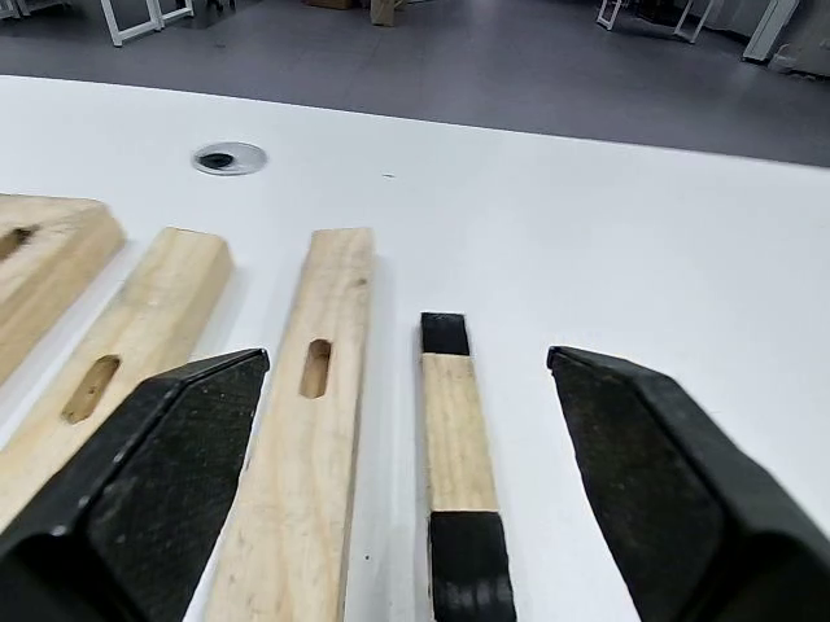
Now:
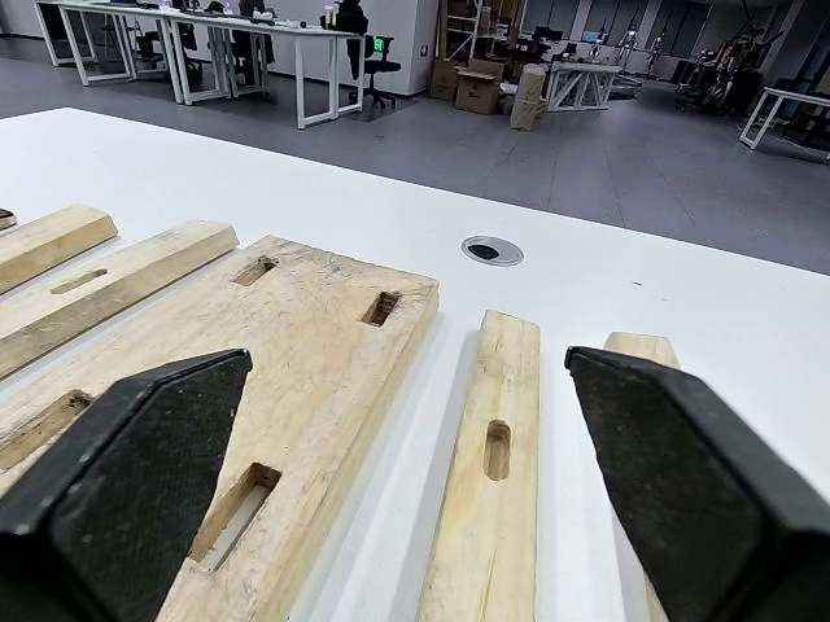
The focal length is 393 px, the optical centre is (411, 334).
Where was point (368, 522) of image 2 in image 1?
out of view
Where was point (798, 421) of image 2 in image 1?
[500, 290]
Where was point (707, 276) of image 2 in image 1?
[468, 159]
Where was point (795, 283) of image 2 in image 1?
[556, 153]
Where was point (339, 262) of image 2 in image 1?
out of view
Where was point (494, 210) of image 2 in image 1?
[252, 111]
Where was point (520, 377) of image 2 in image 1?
[168, 300]
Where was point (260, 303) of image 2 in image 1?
out of view
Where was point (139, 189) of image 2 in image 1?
out of view
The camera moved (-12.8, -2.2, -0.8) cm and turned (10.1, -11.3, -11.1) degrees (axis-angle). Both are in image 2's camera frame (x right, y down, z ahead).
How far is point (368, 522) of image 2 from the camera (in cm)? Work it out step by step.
Match in image 1: out of view, so can't triangulate
Estimated depth ≈ 16.0 cm
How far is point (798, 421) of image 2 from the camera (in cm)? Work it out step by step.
Match in image 1: (500, 290)
Lens distortion: small
Without the rotation = (500, 290) rotated by (-10.1, 11.3, 11.1) degrees = (587, 386)
Disparity in x = 587 − 798 = -211 px
Pixels from centre = 587 − 411 = 176 px
Depth = (focal length × move right − pixels from centre × move ahead) / disparity = (393 × (-12.8) − 176 × (-0.8)) / (-211) = (-5030.4 − (-140.8)) / (-211) = -4889.6 / (-211) = 23.2 cm
